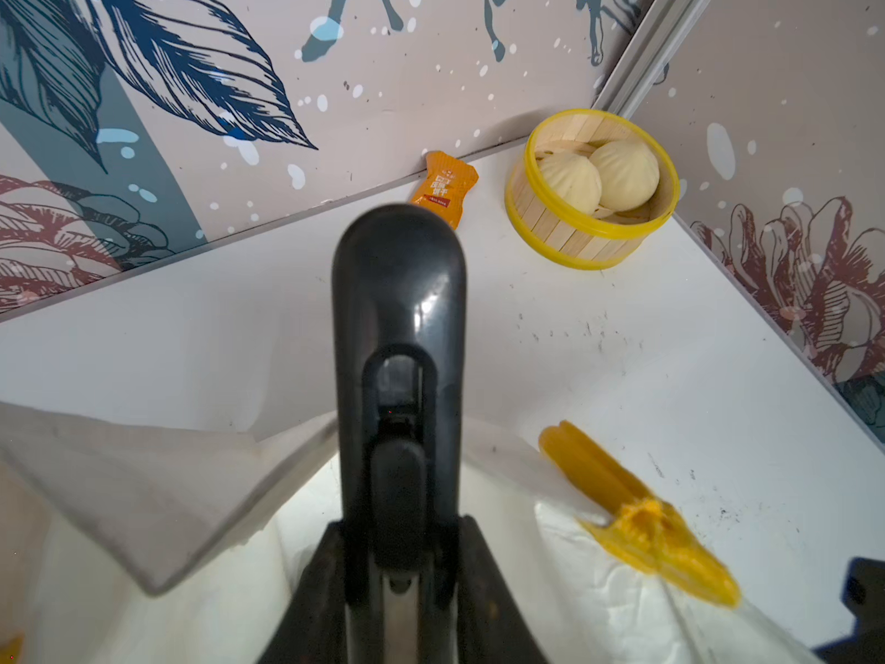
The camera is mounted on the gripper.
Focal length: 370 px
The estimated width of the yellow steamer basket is 0.171 m.
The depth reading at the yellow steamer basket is 0.380 m.
